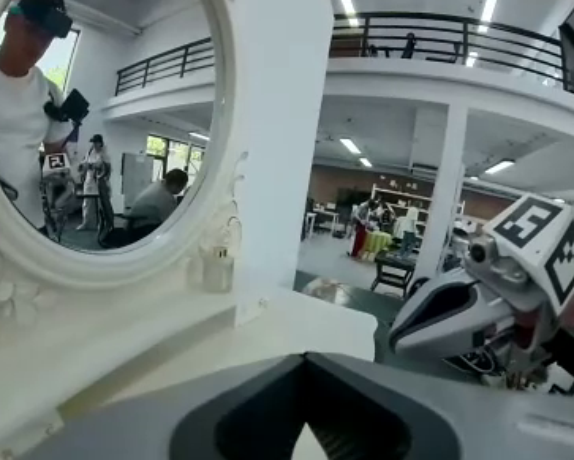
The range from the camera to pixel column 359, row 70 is 8.2 feet.
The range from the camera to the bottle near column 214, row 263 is 1.7 feet.
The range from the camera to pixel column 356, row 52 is 9.2 feet.
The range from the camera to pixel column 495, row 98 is 6.6 feet.
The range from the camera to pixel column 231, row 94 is 1.7 feet.
